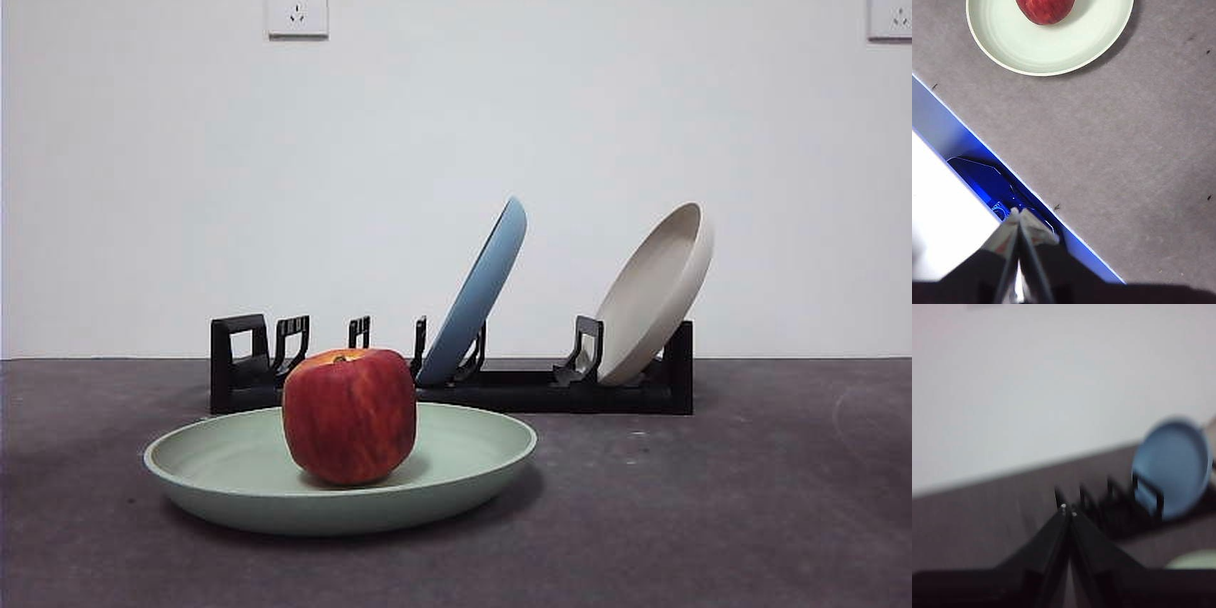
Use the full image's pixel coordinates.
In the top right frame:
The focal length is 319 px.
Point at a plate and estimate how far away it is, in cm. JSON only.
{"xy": [1022, 42], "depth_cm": 40.7}
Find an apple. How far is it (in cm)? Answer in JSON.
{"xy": [1044, 2], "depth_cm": 34.9}
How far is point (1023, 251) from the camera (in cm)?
11.0
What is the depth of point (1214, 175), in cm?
35.0
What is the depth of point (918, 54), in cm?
42.8
